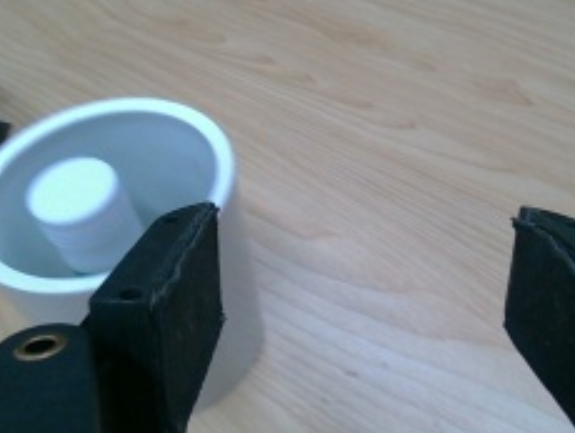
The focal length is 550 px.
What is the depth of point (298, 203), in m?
0.294
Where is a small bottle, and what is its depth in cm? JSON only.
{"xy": [78, 198], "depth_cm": 15.2}
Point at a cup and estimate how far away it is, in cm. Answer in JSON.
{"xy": [161, 146], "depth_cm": 20.7}
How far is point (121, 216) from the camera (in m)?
0.161
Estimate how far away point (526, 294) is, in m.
0.096
